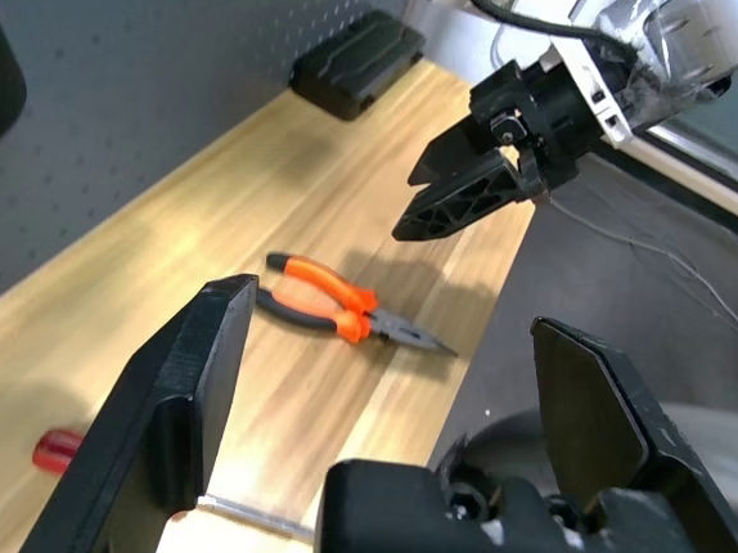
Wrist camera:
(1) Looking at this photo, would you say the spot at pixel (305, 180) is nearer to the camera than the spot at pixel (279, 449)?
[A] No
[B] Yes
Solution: A
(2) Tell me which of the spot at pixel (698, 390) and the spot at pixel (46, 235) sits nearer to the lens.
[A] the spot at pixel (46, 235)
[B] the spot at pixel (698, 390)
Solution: A
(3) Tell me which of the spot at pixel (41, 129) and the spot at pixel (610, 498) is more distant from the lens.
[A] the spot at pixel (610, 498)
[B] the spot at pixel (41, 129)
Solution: B
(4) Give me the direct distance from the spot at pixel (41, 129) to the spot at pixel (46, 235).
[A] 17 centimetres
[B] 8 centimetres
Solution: B
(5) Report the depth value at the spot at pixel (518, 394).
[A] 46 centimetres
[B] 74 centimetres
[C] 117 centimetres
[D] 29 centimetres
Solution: C
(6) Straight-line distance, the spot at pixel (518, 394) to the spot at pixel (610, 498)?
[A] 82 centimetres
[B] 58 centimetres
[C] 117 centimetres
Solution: C
